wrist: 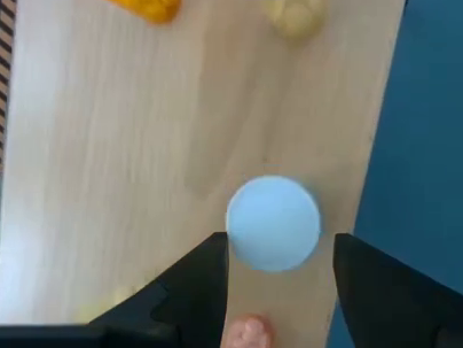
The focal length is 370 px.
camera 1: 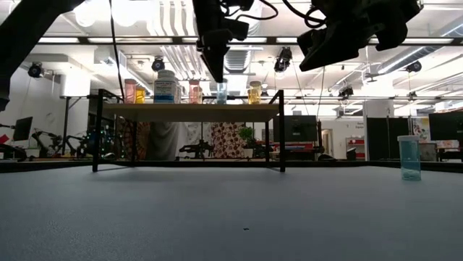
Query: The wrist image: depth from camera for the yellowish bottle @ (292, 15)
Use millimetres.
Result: Its depth is about 145 mm.
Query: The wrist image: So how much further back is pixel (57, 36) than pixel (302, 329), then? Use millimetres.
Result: My estimate is 34 mm.
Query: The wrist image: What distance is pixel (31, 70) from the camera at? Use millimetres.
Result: Somewhere near 204 mm.
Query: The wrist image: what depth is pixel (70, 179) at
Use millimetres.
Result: 201 mm, roughly.
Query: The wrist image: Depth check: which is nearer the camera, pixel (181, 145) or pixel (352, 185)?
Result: The nearer one is pixel (352, 185).
